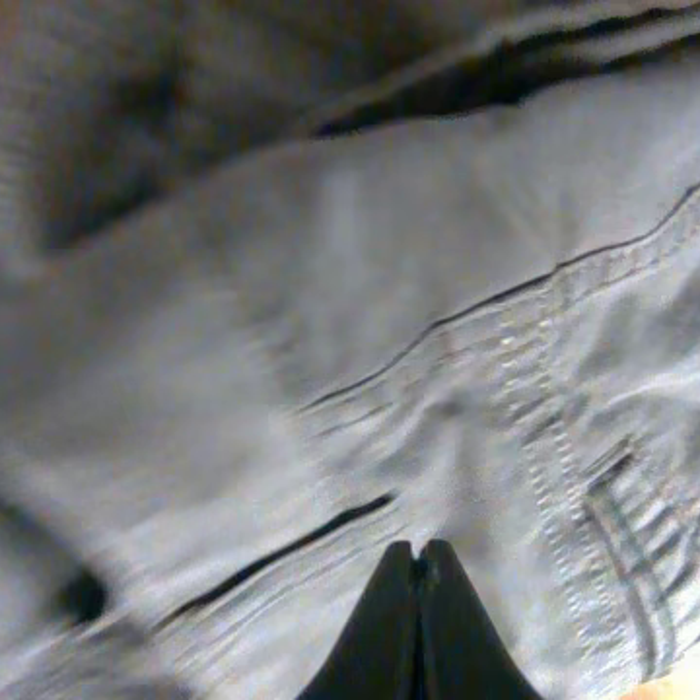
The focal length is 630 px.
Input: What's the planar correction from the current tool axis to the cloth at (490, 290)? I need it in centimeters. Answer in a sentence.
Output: In the gripper's own frame, pointing the fingers straight at the cloth at (490, 290) calls for a shift of 1.2 centimeters to the right and 3.4 centimeters up.
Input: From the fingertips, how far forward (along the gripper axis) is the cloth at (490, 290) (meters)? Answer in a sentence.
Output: To be level with the cloth at (490, 290), the gripper must still advance 0.032 meters.
